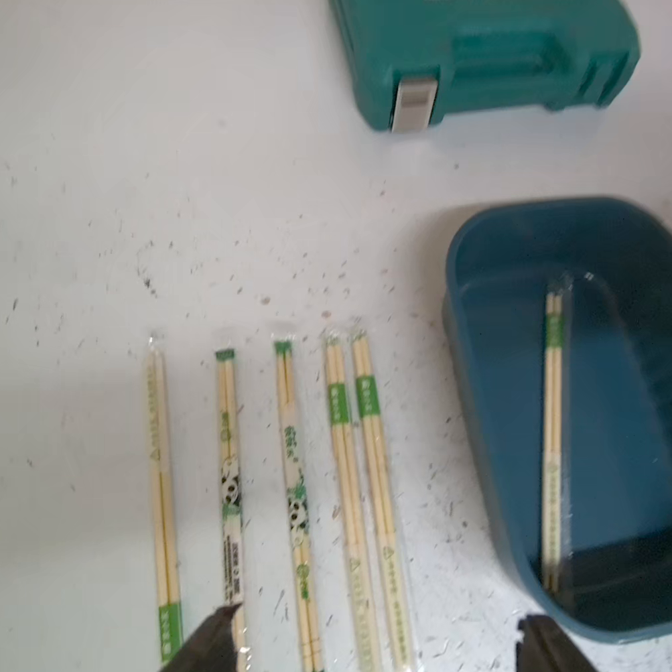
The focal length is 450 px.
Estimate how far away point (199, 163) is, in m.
0.358
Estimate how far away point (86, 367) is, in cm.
30.0
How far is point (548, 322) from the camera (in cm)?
33.9
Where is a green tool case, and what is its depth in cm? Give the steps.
Location: (447, 48)
Edges: (347, 56), (638, 56)
Span in pixels = 638 - 347 = 291 px
Physical span ≈ 24.2 cm
Distance = focal length * physical span / span in pixels = 450 * 24.2 / 291 = 37.4 cm
